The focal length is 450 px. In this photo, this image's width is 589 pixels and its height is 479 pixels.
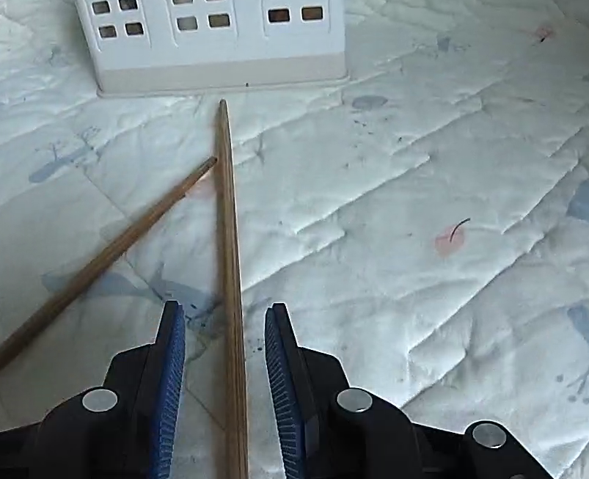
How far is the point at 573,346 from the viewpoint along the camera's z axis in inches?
5.82

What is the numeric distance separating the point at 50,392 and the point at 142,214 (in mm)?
100

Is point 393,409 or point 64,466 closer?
point 64,466

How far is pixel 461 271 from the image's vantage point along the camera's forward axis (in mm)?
180

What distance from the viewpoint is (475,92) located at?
0.953 feet

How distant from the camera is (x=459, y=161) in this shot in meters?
0.23

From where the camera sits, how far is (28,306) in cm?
17.2

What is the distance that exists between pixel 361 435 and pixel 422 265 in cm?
11.7

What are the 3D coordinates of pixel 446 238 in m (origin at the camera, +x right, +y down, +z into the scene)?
(0.068, 0.000, 0.193)

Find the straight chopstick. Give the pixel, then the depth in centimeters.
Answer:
(229,291), 17.7 centimeters

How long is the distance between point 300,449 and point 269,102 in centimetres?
24.6

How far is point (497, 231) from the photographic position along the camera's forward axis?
0.19 meters

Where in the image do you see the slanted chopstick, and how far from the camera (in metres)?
(45, 320), 0.166 metres

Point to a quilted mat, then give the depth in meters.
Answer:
(477, 182), 0.219 meters

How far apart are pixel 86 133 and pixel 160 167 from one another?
0.08 m

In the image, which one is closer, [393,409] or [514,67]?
[393,409]

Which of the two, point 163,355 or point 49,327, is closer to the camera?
point 163,355

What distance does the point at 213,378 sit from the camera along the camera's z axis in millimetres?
151

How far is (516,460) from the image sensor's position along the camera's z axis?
2.64 inches

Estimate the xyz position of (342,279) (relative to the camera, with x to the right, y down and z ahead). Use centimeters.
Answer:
(1.9, 1.6, 18.1)
